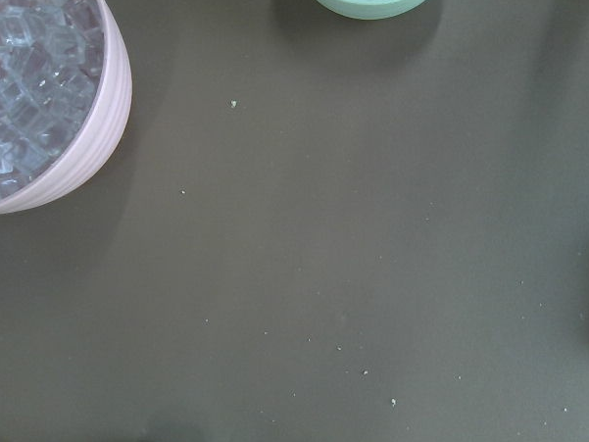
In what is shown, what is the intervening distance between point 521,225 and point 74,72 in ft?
1.14

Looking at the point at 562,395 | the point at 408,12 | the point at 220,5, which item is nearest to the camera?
the point at 562,395

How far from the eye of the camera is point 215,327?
1.134ft

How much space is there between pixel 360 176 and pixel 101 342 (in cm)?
23.9

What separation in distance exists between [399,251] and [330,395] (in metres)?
0.12

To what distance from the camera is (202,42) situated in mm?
379

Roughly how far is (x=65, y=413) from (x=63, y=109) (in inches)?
9.12

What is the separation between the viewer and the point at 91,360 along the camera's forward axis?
0.36 m

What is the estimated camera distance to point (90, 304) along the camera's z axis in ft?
1.19

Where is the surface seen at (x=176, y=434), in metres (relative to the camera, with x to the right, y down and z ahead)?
(-0.087, 0.159, 0.339)

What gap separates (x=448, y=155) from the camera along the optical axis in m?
0.34

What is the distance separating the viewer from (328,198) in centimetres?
34.6

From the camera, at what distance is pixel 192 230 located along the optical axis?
358 millimetres

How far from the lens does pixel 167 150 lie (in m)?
0.37

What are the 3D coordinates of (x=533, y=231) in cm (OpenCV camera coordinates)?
(17.1, 0.8, 32.3)

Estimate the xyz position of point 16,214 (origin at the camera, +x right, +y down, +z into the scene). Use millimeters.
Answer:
(-234, -6, 381)

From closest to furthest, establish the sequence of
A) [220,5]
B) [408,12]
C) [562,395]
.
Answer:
[562,395]
[408,12]
[220,5]

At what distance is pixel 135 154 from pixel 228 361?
0.18m

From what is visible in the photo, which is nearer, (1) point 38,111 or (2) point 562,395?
(2) point 562,395

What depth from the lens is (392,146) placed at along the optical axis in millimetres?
345

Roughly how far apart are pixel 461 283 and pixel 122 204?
269 millimetres

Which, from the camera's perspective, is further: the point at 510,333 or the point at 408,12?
the point at 408,12

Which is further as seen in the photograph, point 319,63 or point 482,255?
point 319,63
